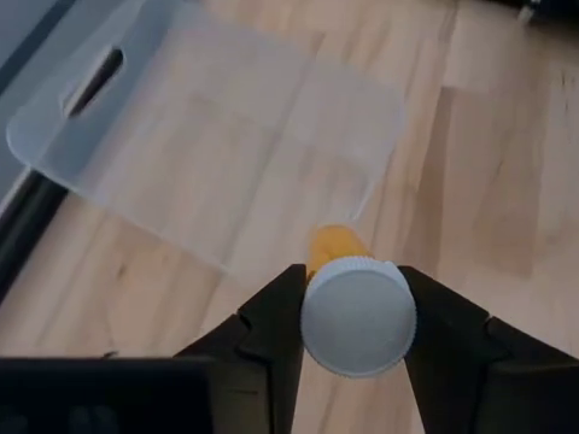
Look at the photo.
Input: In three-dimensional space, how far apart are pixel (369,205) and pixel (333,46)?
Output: About 15.6 cm.
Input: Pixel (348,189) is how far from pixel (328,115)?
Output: roughly 6.9 cm
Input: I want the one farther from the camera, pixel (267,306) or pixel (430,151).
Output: Pixel (430,151) is further away.
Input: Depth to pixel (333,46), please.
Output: It's 34.5 cm away.
